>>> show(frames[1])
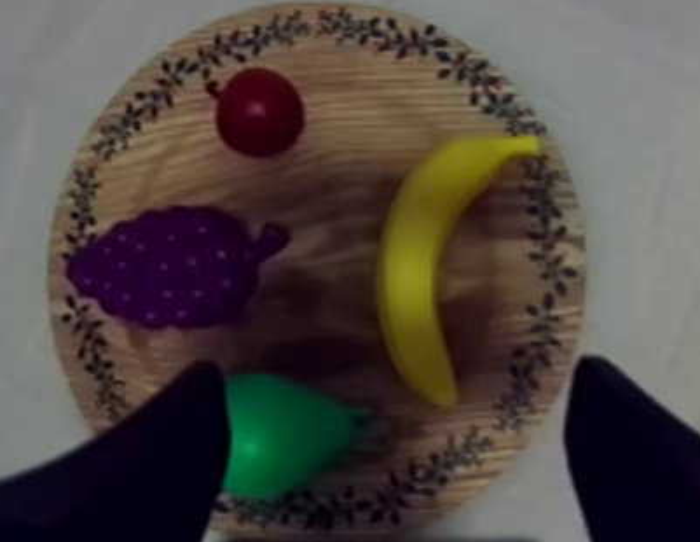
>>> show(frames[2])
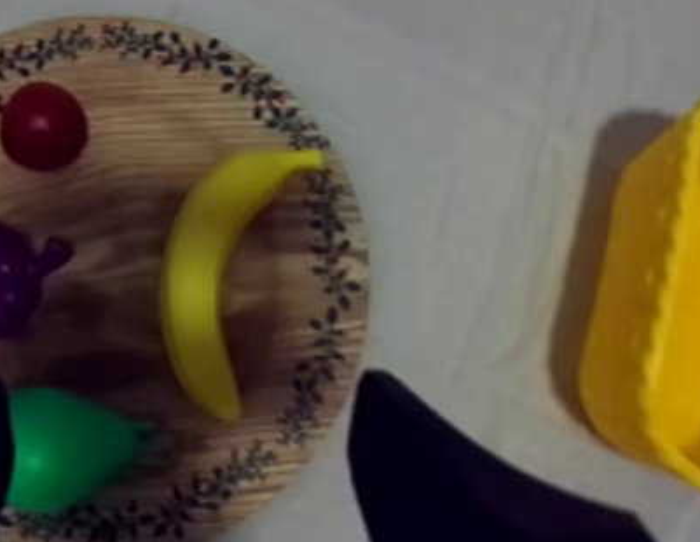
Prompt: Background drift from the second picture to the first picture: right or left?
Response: right

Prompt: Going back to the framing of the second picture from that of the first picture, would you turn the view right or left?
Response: right

